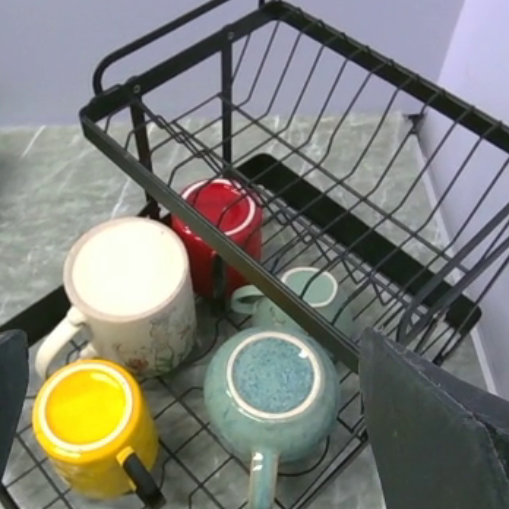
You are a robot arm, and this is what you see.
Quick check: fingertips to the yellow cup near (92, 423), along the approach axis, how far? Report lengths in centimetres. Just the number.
10.1
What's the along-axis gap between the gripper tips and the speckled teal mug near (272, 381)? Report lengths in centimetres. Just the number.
13.4
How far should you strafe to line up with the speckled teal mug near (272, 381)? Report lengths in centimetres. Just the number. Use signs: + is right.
5.1
